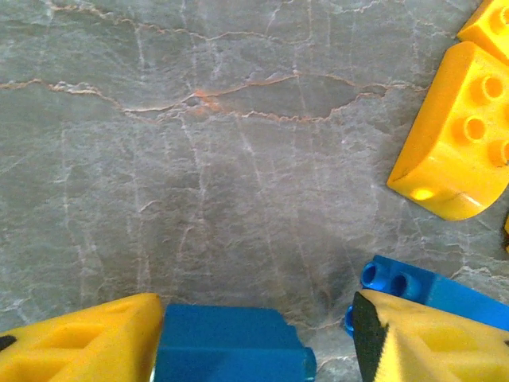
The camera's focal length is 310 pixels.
Relative to the gripper, the blue lego near x=209, y=344 is on the left.
Vertical direction of the blue lego near x=209, y=344 from the yellow curved brick near x=451, y=169 in the frame: down
On the horizontal axis of the image, the yellow curved brick near x=451, y=169 is positioned relative to the gripper on the right.
